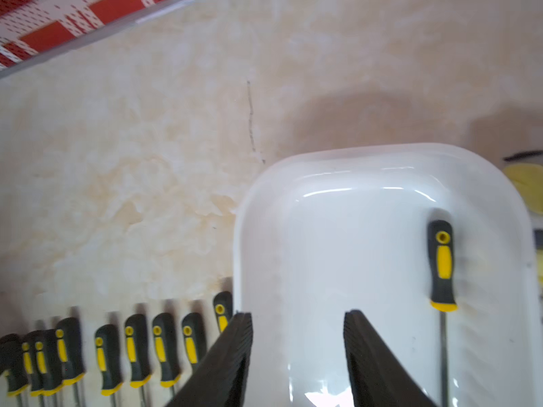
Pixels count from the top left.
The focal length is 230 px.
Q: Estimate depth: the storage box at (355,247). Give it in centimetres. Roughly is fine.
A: 18 centimetres
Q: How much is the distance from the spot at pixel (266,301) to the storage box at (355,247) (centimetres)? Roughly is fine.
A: 9 centimetres
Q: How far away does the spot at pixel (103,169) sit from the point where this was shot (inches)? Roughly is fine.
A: 11 inches
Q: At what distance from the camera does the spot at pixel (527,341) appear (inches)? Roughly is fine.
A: 4 inches
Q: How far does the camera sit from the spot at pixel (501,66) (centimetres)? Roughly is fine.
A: 16 centimetres
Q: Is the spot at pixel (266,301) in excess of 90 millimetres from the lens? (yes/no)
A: yes
